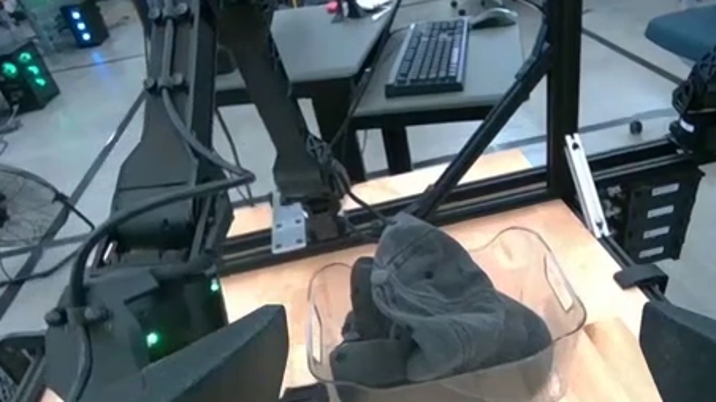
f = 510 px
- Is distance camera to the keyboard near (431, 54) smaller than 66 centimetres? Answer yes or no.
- No.
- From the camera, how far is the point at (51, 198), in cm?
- About 244.7 centimetres.
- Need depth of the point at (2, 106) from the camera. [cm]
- About 450.5 centimetres.
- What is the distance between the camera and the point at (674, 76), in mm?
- About 3186 millimetres.
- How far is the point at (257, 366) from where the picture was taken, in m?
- About 0.091 metres.
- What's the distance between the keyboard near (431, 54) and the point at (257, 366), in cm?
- About 117.8 centimetres.
